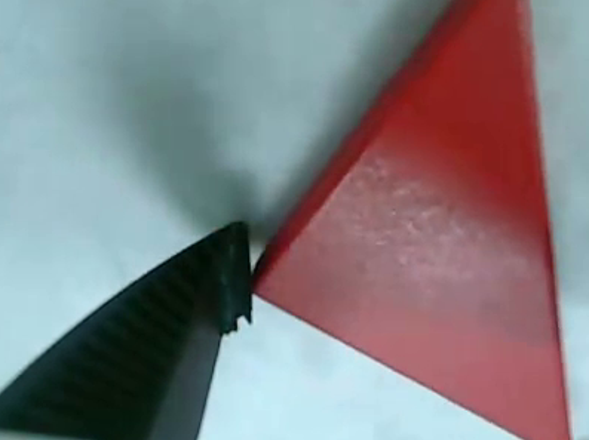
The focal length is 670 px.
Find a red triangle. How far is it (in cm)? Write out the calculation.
Location: (411, 254)
Opposite edges: (287, 219), (543, 195)
Size in pixels = sqrt((543 - 287)**2 + (219 - 195)**2) = 257 px
Physical size ~ 4.0 cm
Distance from the camera = focal length * physical size / size in pixels = 670 * 4.0 / 257 = 10.4 cm
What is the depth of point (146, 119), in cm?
10.8
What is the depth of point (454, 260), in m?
0.107
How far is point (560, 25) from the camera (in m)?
0.090
